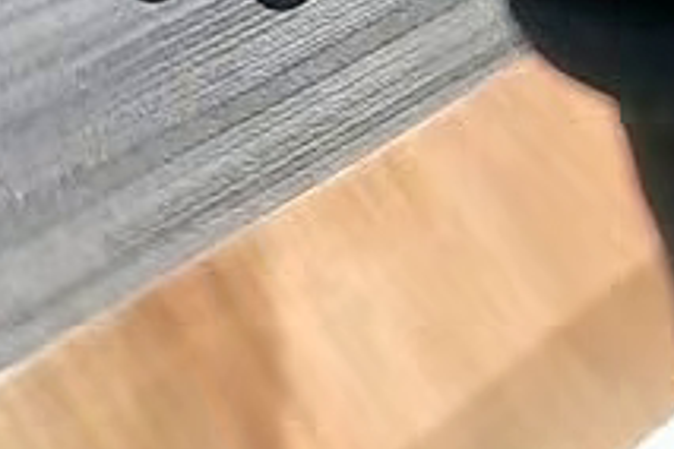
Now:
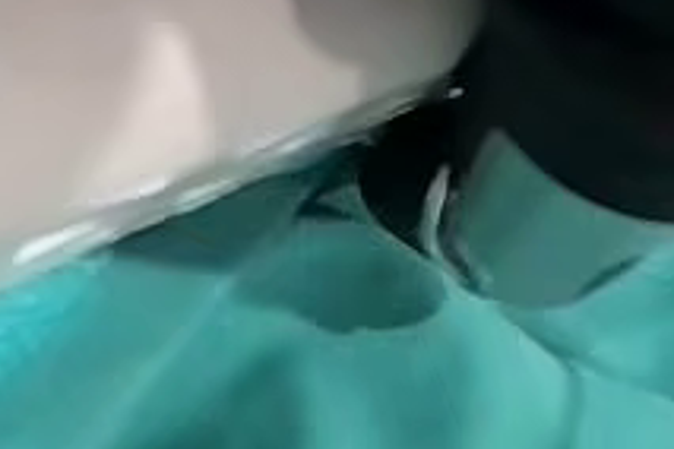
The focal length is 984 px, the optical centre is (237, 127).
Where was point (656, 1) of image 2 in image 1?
on the gripper
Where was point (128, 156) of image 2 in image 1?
out of view
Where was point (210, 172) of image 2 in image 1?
out of view
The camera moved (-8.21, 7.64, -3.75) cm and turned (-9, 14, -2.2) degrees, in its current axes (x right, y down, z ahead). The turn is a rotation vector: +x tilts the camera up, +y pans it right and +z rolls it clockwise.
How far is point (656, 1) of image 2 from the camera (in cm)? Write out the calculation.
Same point in image 1: it moves with the camera, so can't triangulate
Estimated depth ≈ 6.7 cm
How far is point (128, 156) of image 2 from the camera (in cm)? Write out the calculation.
Same point in image 1: out of view, so can't triangulate
Estimated depth ≈ 8.4 cm
